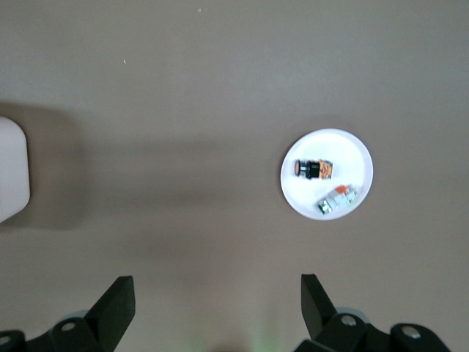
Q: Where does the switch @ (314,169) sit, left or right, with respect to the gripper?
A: right
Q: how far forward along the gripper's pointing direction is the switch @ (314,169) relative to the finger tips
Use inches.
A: 15.3
